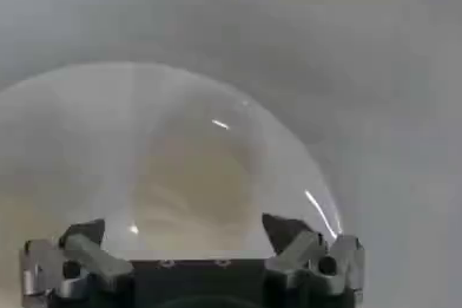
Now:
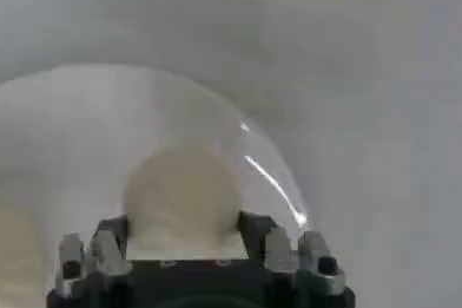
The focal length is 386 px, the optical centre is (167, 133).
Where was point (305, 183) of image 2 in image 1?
[331, 194]
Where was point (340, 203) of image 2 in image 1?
[364, 216]
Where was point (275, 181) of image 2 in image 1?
[302, 189]
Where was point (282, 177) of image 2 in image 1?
[310, 186]
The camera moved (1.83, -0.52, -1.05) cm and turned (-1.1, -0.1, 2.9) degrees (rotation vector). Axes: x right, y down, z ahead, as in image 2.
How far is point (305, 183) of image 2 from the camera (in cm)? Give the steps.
In image 1: (331, 194)
Lens distortion: small
With the camera's turn undone = (331, 194) rotated by (1.1, 0.1, -2.9) degrees = (334, 178)
Shift in x = 334 - 305 = 29 px
Pixels from centre = 334 - 167 = 167 px
Depth = (focal length * move right - pixels from centre * move ahead) / shift = (386 * 1.83 - 167 * (-1.05)) / 29 = (706.38 - (-175.35)) / 29 = 881.73 / 29 = 30.4 cm
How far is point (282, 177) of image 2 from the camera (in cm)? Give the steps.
In image 1: (310, 186)
Lens distortion: small
With the camera's turn undone = (310, 186) rotated by (1.1, 0.1, -2.9) degrees = (313, 171)
Shift in x = 313 - 282 = 31 px
Pixels from centre = 313 - 167 = 146 px
Depth = (focal length * move right - pixels from centre * move ahead) / shift = (386 * 1.83 - 146 * (-1.05)) / 31 = (706.38 - (-153.3)) / 31 = 859.68 / 31 = 27.7 cm
